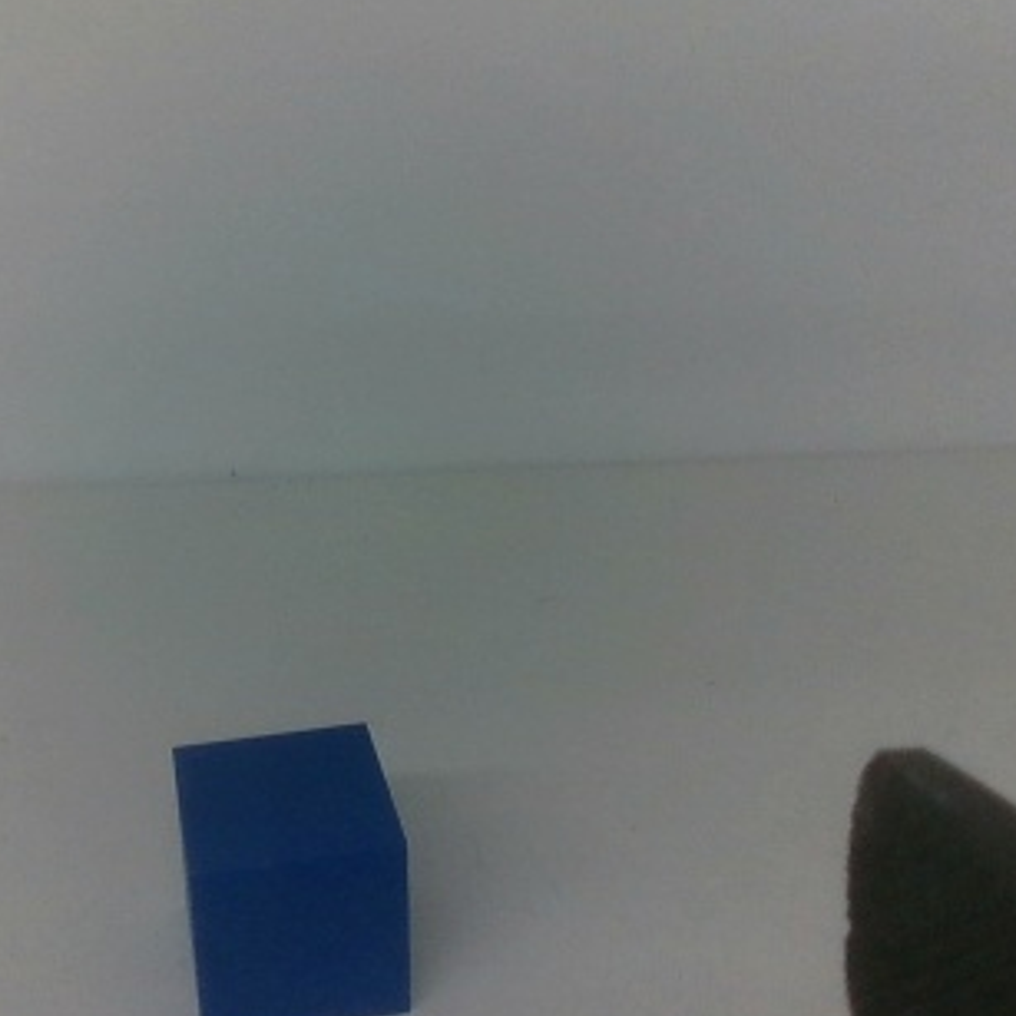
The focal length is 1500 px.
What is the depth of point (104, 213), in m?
0.583
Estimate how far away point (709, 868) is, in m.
0.403
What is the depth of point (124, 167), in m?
0.576
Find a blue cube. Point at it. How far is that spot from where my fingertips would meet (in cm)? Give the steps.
Where the fingertips would meet: at (392, 881), depth ≈ 11.9 cm
Blue cube: at (296, 875), depth ≈ 32.7 cm
Ahead = object depth - fingertip depth = 32.7 - 11.9 = 20.8 cm
Right of the fingertips ≈ -1.4 cm
Down from the fingertips ≈ 5.3 cm
Straight-line distance = √(ahead² + right² + down²) = √(20.8² + (-1.4)² + 5.3²) = 21.5 cm
